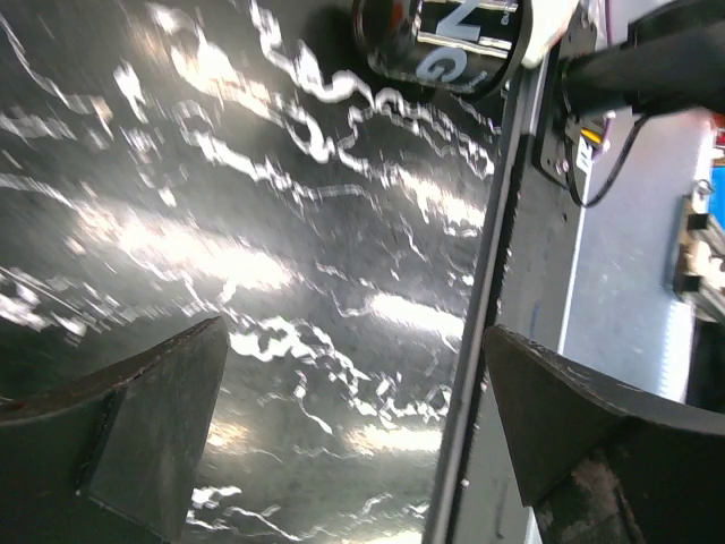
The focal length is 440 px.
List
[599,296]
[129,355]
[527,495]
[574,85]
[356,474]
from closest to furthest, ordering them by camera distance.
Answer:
[527,495] → [129,355] → [356,474] → [574,85] → [599,296]

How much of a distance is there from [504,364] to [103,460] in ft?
0.338

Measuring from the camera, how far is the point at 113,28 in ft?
0.694

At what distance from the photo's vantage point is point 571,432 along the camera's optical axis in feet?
0.296

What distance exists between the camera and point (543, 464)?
0.104 m

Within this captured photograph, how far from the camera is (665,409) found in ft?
0.256

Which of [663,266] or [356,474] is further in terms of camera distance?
[663,266]

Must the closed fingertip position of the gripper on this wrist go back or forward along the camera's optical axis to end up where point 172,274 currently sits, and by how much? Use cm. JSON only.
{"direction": "forward", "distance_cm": 8.3}

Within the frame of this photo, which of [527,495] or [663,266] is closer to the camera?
[527,495]

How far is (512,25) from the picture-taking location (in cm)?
27.4

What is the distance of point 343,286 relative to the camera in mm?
303

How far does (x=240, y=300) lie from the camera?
0.843 feet

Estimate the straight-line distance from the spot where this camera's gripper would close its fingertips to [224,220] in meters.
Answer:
0.136

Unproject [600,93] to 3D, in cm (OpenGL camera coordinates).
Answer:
(22.8, 17.6, -42.2)

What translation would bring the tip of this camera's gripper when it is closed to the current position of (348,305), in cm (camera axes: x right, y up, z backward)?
(-0.9, -0.1, -15.7)

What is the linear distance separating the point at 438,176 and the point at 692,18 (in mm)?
231

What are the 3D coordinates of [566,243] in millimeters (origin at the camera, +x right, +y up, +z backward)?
(223, 36, -483)

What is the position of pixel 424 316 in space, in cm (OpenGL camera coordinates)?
(4.8, -3.2, -35.3)

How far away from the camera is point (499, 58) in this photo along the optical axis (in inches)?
11.14

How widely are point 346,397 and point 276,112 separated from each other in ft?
0.630

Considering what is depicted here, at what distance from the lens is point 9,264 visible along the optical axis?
190 millimetres

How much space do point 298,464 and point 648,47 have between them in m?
0.418

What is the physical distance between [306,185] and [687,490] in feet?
0.827

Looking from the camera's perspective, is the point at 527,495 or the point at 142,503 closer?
the point at 142,503

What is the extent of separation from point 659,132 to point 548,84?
32.3cm

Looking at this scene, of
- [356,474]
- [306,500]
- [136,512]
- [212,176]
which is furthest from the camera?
[356,474]

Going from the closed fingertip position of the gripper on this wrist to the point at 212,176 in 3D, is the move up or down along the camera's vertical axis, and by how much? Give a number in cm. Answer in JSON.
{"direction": "up", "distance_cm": 7.5}
